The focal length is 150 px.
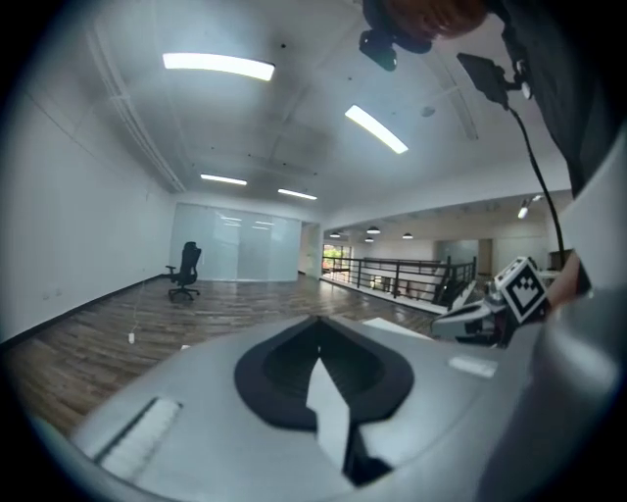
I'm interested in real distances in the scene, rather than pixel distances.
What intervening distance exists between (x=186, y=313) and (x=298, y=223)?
4.055 m

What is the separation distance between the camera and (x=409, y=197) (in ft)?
9.258

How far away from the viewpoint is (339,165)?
363.3 centimetres

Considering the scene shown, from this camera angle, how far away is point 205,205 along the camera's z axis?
3.596 m

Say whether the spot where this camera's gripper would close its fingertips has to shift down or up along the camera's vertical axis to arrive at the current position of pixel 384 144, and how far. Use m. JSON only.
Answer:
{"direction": "up", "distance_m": 2.229}

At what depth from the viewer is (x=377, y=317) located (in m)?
2.305

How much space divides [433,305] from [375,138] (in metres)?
3.821

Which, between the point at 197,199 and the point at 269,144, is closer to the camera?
the point at 269,144

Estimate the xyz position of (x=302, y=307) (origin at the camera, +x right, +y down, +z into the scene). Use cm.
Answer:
(-21.6, 114.6, 262.2)

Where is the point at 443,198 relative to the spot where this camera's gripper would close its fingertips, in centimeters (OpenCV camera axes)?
(243.5, -94.6, 208.8)

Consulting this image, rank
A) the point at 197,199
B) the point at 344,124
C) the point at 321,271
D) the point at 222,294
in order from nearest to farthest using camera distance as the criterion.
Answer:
1. the point at 344,124
2. the point at 222,294
3. the point at 197,199
4. the point at 321,271

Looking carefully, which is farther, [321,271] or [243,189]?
[321,271]

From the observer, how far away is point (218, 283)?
344.3 cm

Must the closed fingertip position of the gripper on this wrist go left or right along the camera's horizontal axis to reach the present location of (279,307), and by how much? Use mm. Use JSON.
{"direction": "left", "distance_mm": 625}

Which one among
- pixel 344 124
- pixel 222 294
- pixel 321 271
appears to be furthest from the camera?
pixel 321 271

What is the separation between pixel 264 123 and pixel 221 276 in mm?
3988

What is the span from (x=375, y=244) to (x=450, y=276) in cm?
286.0

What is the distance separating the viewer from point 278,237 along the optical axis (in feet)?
15.418

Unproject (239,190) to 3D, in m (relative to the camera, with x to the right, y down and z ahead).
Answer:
(-2.266, -1.683, 4.090)

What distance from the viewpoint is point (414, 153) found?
98.50 inches

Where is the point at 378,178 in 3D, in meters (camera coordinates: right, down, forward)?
(1.774, -1.834, 3.667)

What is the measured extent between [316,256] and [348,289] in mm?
1737

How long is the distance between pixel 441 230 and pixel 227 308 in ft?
20.165

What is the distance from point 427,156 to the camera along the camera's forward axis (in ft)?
7.829

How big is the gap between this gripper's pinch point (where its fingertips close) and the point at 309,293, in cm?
360.3

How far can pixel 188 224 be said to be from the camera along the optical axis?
338.6 centimetres

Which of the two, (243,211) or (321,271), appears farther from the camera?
(321,271)
